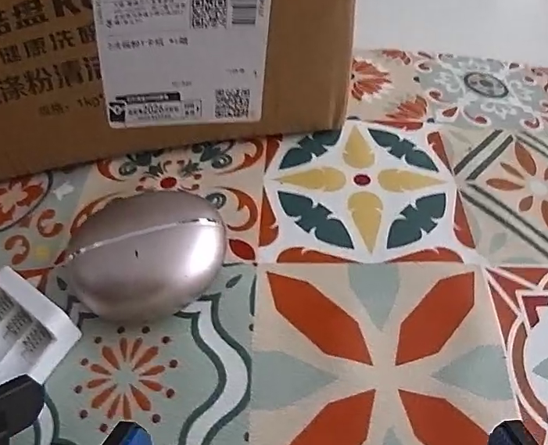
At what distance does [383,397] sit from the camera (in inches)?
5.97

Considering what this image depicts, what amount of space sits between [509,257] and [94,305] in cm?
17.0

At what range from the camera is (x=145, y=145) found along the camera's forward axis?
9.52 inches

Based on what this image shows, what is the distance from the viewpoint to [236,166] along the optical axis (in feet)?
0.78

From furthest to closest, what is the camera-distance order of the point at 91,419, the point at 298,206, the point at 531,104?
the point at 531,104 > the point at 298,206 > the point at 91,419

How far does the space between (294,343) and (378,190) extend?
89 mm

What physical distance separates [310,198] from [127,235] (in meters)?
0.09

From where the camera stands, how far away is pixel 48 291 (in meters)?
0.19

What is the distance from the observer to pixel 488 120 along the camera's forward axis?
0.26m

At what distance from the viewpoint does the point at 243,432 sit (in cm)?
14.6

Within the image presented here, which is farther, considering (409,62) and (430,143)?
(409,62)

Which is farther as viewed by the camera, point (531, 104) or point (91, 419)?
point (531, 104)

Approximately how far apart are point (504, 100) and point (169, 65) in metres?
0.20

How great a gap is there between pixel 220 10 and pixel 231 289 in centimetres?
11.7

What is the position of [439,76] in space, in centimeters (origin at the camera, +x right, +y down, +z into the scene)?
(10.6, -10.0, 29.6)

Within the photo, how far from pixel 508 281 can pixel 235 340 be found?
0.11 meters

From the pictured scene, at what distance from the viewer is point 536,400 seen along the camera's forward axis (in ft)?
0.47

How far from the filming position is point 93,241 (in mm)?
171

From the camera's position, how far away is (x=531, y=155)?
0.24m

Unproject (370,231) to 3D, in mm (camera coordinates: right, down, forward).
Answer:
(41, 3, 203)

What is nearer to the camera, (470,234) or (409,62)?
(470,234)

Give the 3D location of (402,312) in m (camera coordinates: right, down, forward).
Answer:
(0.048, 0.033, 0.174)

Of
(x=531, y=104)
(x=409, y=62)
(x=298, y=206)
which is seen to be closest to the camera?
(x=298, y=206)
